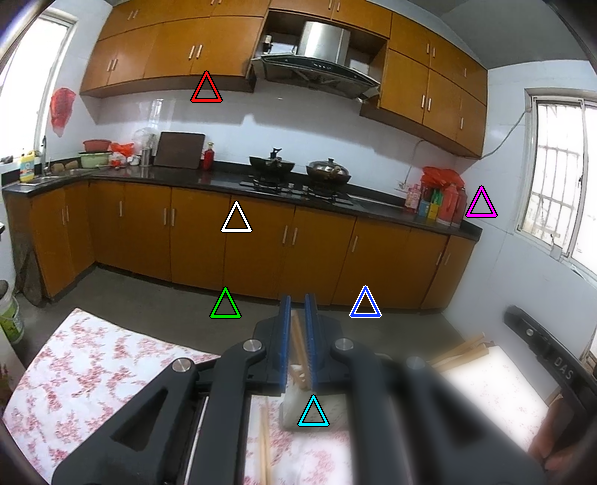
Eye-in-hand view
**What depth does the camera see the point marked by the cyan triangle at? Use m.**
0.24

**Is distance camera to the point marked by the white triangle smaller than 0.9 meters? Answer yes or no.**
no

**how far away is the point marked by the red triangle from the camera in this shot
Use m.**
1.40

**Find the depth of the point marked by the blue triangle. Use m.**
1.63

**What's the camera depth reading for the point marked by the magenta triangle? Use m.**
1.52

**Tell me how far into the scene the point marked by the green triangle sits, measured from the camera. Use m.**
1.49

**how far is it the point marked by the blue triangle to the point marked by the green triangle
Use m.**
1.01

